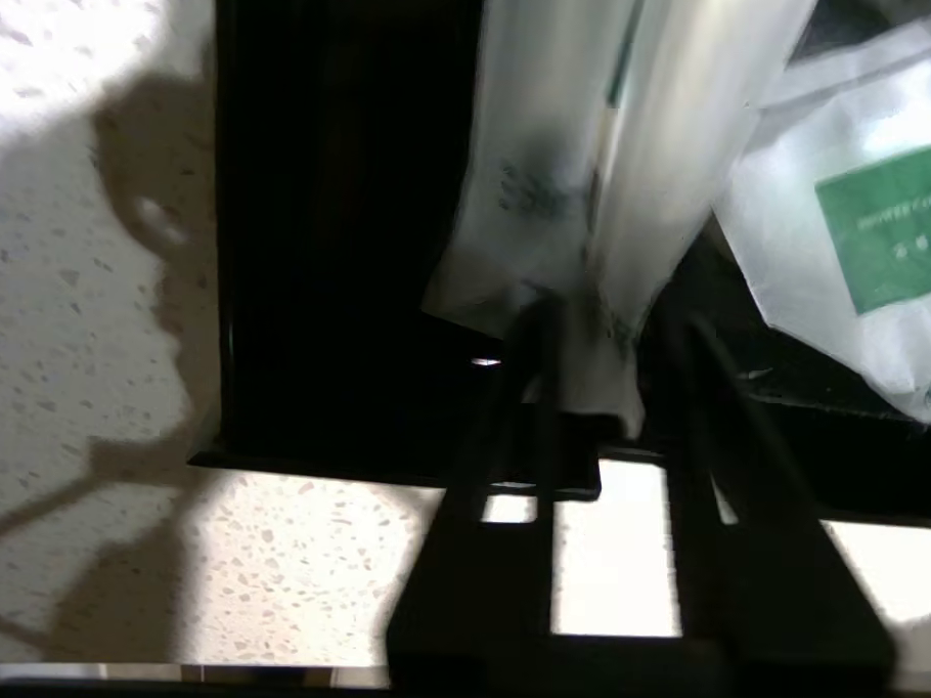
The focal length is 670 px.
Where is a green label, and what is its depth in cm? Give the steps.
Location: (886, 204)
Edges: (875, 163), (919, 295)
Apparent size = sqrt((919 - 875)**2 + (295 - 163)**2) = 139 px
Actual size ~ 2.9 cm
Distance = focal length * actual size / apparent size = 670 * 2.9 / 139 = 14.0 cm
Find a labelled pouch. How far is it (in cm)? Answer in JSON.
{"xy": [845, 201], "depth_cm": 13.7}
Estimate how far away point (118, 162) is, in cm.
14.7
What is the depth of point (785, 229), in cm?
14.1
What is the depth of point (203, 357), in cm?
17.3
